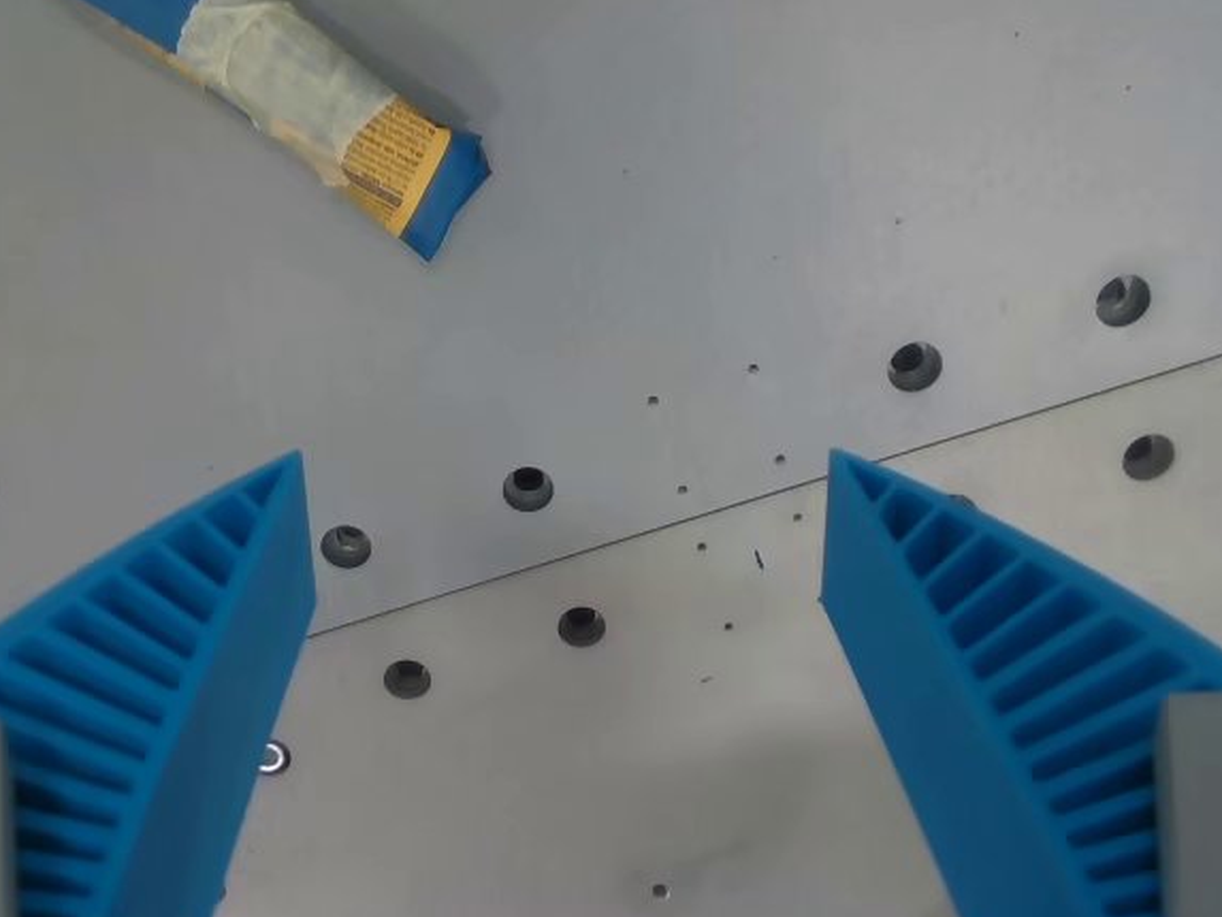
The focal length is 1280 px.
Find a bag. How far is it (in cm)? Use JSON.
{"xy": [278, 77], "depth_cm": 36.9}
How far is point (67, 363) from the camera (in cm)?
43.8
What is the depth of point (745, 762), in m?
0.513
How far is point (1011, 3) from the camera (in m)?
0.394
